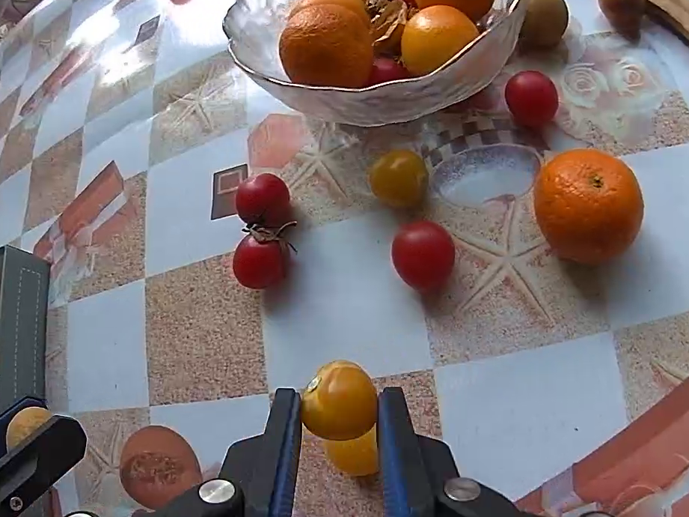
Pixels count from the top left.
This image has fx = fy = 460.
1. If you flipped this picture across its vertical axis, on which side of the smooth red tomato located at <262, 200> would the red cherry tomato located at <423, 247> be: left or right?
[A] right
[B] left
[B]
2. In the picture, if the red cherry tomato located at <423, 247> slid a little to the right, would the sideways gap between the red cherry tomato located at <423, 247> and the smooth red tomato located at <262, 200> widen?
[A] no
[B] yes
[B]
